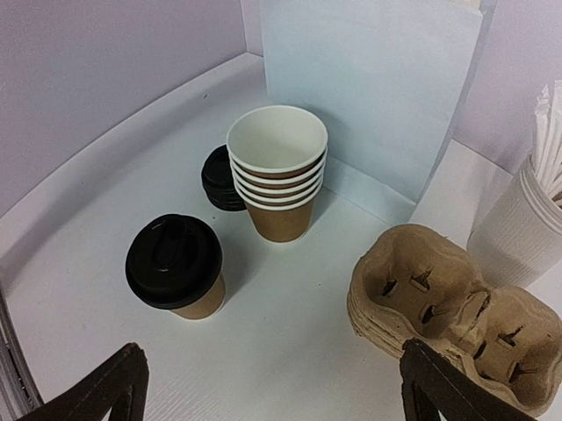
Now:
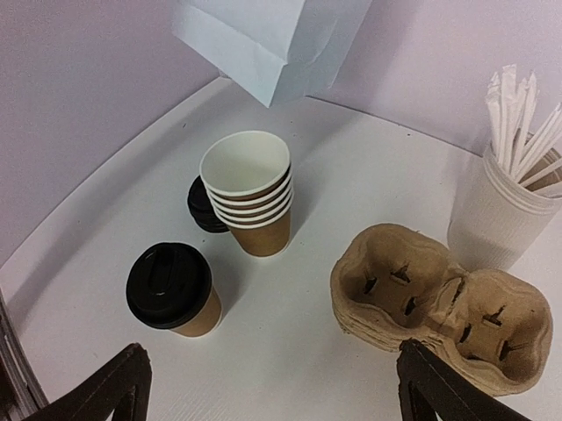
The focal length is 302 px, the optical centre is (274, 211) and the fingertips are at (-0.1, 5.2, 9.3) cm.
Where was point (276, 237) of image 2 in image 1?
[294, 223]
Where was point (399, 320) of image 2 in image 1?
[417, 329]
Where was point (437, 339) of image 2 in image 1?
[456, 354]
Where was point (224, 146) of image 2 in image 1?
[257, 116]
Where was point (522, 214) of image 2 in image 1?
[552, 234]
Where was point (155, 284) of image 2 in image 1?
[160, 259]
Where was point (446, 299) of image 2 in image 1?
[469, 312]
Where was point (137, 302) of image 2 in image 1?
[137, 276]
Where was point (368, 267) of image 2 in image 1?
[390, 268]
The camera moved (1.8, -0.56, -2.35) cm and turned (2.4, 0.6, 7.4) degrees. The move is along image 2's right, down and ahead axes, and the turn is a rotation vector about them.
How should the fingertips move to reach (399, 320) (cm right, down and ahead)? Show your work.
Same point in image 1: (417, 329)
Lens distortion: too large to triangulate
Estimated depth ≈ 25.5 cm
Right of the camera ≈ 11.7 cm
Down from the camera ≈ 10.3 cm
From the fingertips = (right, down, depth) − fingertips = (11.7, 10.3, 25.5) − (-0.1, 5.2, 9.3) = (11.8, 5.1, 16.2) cm
Between the fingers? no
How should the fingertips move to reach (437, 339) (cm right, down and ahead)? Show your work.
Same point in image 1: (456, 354)
Lens distortion: too large to triangulate
Estimated depth ≈ 20.0 cm
Right of the camera ≈ 12.9 cm
Down from the camera ≈ 10.2 cm
From the fingertips = (right, down, depth) − fingertips = (12.9, 10.2, 20.0) − (-0.1, 5.2, 9.3) = (13.0, 5.0, 10.7) cm
Between the fingers? no
